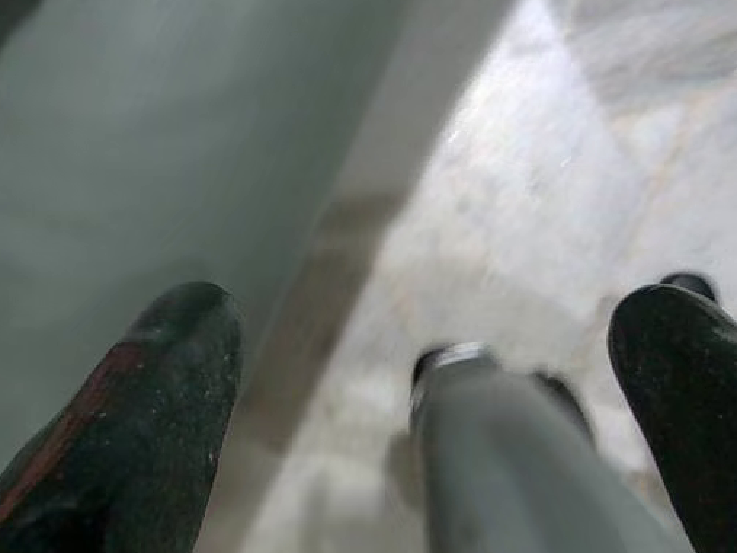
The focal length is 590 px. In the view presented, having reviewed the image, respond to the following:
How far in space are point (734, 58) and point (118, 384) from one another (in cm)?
71.2

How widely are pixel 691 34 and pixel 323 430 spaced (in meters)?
0.581

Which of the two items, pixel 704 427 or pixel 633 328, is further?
pixel 633 328

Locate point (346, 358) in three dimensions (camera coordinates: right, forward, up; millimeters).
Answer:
(-24, 653, -91)

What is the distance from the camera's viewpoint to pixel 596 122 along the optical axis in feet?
2.013

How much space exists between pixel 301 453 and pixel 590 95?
502mm

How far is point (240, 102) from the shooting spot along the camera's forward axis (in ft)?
0.706

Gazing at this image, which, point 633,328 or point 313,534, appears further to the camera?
point 313,534

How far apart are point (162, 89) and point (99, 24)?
0.086 feet

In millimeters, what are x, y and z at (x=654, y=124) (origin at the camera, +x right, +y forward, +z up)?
(303, 607, 161)

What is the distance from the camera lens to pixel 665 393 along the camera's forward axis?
0.278 feet

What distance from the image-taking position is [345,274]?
64.9cm

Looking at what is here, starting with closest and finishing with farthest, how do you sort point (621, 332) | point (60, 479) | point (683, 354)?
point (60, 479) < point (683, 354) < point (621, 332)

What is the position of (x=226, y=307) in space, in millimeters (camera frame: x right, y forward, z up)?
(-23, 96, -5)

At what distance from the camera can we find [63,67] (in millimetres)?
190

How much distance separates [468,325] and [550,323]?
8.7 cm

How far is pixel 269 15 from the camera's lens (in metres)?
0.209

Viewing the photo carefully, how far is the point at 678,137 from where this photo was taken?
60.5 centimetres

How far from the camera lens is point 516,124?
0.623 meters

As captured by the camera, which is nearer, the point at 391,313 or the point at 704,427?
the point at 704,427

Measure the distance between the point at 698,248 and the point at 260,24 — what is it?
0.559m

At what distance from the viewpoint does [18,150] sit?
0.632 feet

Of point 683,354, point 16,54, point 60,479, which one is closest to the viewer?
point 60,479
